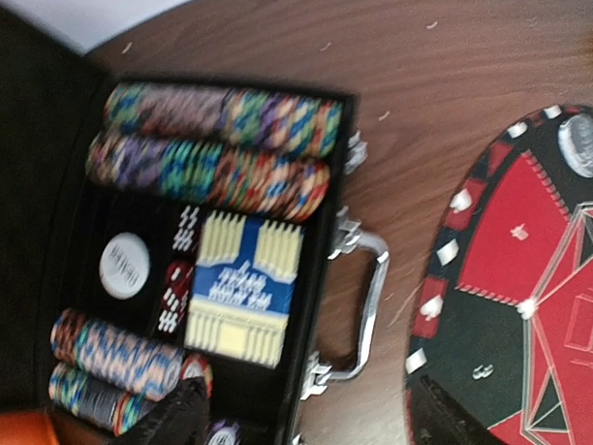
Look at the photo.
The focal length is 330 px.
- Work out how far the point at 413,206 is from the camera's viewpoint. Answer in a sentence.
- From the viewpoint of this photo, the point at 413,206 is 0.233 metres away.
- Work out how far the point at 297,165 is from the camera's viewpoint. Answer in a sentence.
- From the viewpoint of this photo, the point at 297,165 is 0.203 metres away.
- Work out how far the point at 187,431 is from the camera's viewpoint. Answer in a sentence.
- From the viewpoint of this photo, the point at 187,431 is 0.071 metres away.
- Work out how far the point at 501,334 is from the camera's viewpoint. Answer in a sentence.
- From the viewpoint of this photo, the point at 501,334 is 0.210 metres away.
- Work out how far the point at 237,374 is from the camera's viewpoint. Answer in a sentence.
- From the viewpoint of this photo, the point at 237,374 is 0.213 metres away.
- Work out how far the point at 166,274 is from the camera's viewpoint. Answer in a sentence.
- From the viewpoint of this photo, the point at 166,274 is 0.219 metres away.
